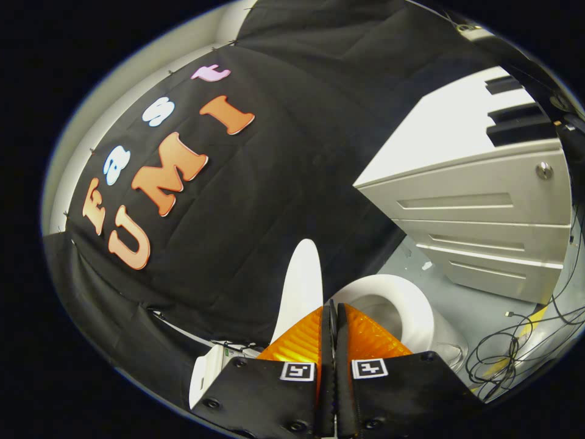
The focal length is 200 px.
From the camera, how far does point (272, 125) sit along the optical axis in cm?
92.3

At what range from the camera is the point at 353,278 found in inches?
44.14

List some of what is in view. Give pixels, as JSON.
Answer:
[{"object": "open toilet seat", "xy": [417, 305]}]

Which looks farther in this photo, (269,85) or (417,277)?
(269,85)

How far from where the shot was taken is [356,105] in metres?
0.94

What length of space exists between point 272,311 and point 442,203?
1135 millimetres

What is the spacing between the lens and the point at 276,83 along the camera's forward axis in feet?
2.93

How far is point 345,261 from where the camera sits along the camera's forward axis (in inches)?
42.89

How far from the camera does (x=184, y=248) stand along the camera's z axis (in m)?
0.93

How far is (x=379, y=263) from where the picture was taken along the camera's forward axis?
1.12m

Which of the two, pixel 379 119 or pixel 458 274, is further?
pixel 379 119

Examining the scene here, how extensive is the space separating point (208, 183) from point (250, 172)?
0.22 m

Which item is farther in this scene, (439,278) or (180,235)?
(180,235)

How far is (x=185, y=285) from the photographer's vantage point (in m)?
0.97

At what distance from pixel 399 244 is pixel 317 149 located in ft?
2.64

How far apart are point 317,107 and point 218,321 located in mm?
1589

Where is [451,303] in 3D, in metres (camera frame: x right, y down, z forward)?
(0.611, 0.386, 0.537)

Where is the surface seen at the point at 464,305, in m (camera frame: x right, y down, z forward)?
(0.634, 0.381, 0.476)
